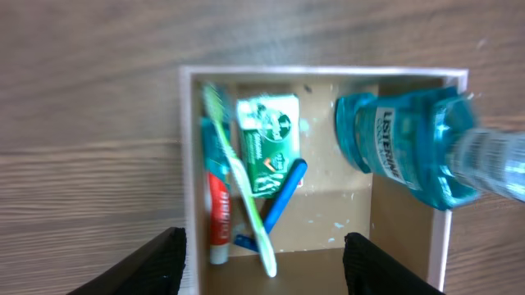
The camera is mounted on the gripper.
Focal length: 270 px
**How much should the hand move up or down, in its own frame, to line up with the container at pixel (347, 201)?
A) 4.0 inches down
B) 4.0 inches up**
A

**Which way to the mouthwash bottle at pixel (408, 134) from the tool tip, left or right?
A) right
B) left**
A

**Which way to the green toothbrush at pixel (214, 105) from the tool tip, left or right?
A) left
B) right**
A

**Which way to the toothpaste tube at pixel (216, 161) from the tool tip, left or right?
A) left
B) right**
A

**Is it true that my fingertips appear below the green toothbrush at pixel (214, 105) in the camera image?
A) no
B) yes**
B

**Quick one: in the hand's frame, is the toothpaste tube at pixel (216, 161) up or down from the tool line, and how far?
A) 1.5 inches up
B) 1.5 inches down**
B

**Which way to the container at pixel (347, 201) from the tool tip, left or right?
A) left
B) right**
B

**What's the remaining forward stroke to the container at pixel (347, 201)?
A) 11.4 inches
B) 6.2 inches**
B

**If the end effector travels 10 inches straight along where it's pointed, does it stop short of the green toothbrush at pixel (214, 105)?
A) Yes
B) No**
B

